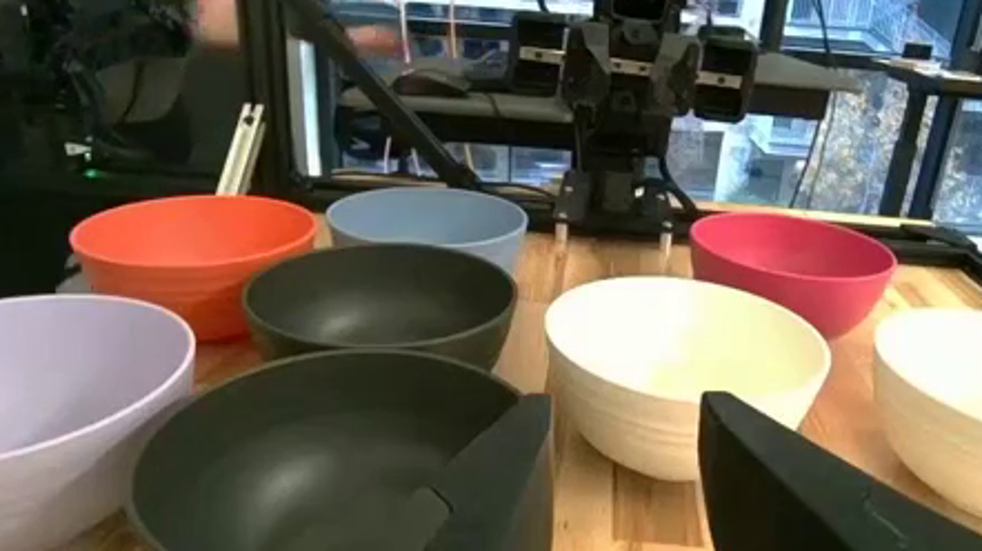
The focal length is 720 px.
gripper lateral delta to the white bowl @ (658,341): 44 mm right
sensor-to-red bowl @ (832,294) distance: 478 mm
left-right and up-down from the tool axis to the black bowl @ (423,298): 104 mm left / 107 mm down
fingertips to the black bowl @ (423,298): 371 mm
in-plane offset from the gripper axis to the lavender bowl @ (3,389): 282 mm left / 105 mm down
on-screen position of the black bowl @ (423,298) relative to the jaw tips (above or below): above
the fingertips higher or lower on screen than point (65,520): higher
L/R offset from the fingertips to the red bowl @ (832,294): 165 mm right
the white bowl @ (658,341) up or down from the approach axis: down
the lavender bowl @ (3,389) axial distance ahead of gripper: 208 mm
